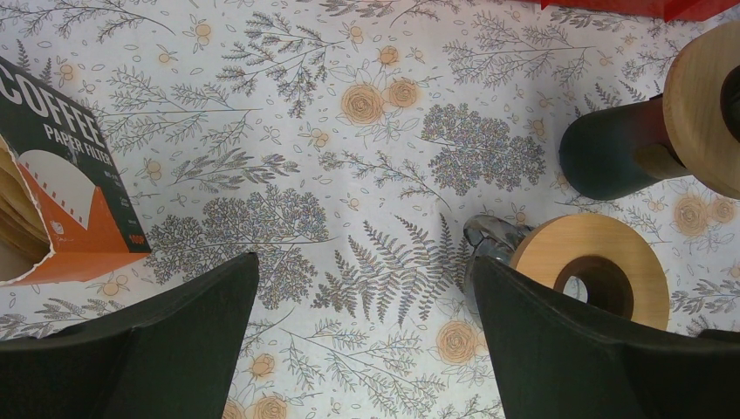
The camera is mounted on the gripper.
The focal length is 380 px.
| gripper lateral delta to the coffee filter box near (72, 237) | left 6.5 inches |
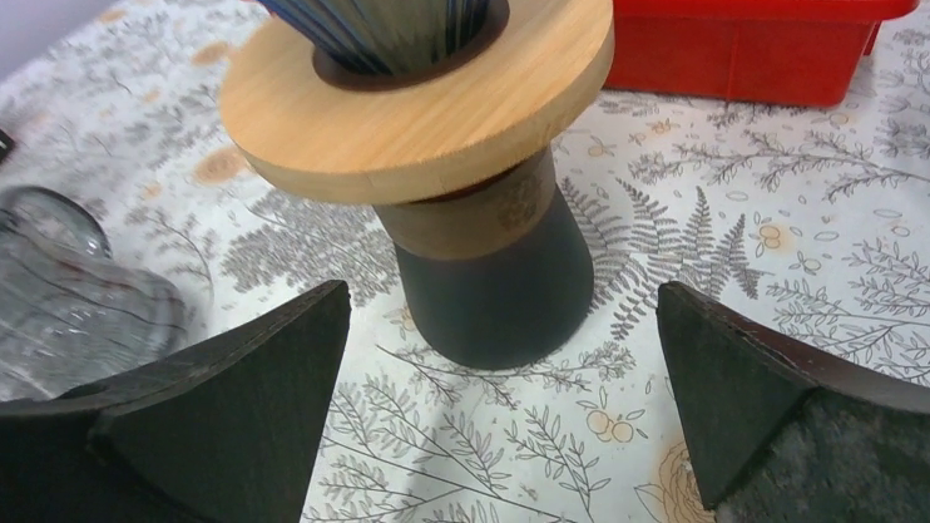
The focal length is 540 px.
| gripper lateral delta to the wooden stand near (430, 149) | left 0.6 inches |
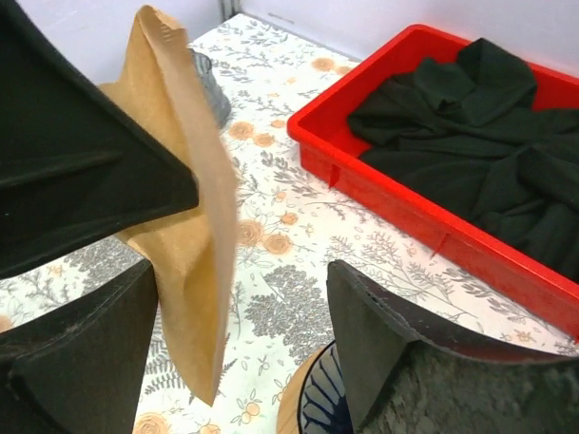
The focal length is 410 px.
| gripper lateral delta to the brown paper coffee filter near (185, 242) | left 0.7 inches |
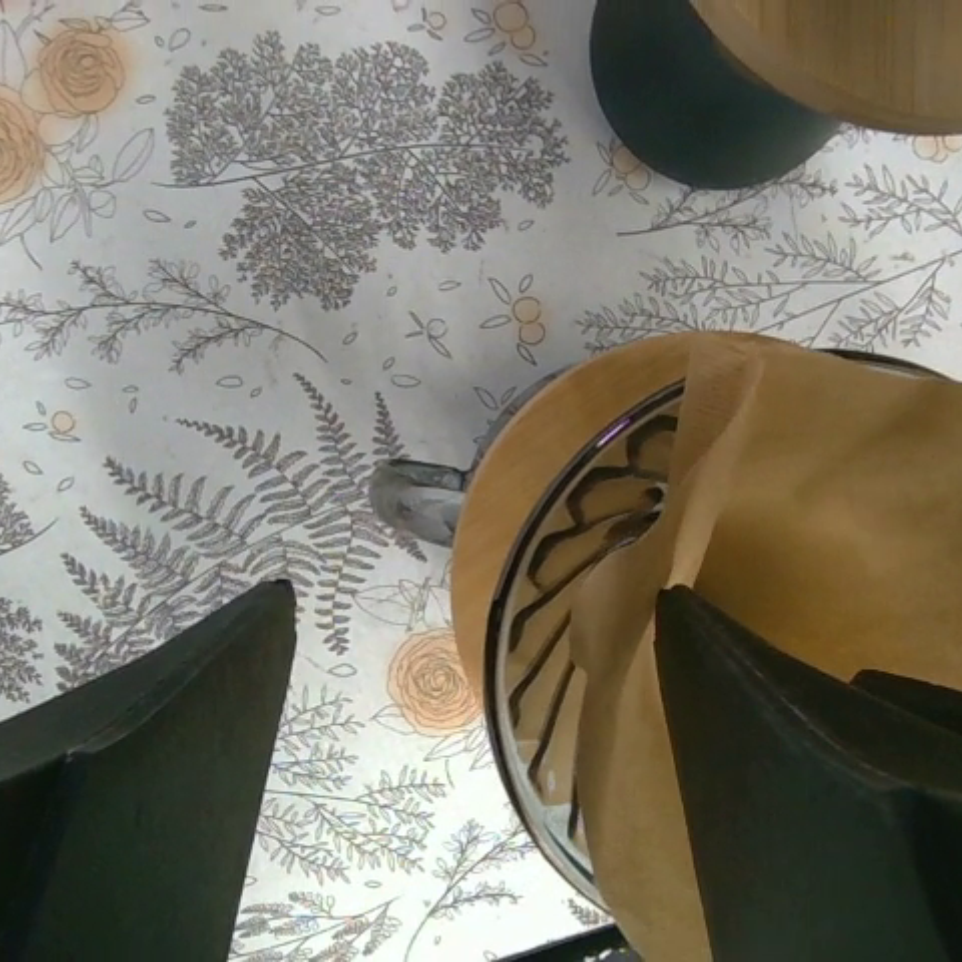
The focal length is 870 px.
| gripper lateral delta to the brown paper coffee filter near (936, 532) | right 3.0 inches |
